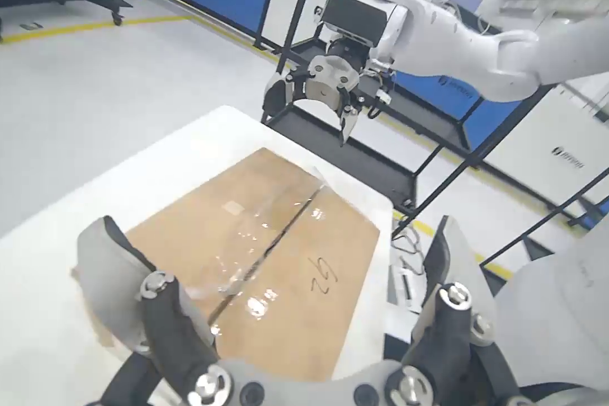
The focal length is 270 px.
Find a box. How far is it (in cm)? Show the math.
Position in the image: (267, 251)
Opposite edges: (211, 180), (341, 347)
Size in pixels = sqrt((341 - 211)**2 + (347 - 180)**2) = 212 px
True size ~ 24.8 cm
Depth = focal length * true size / size in pixels = 270 * 24.8 / 212 = 31.6 cm
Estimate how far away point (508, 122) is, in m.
1.05
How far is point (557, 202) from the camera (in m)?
2.96
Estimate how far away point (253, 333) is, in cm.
23.7
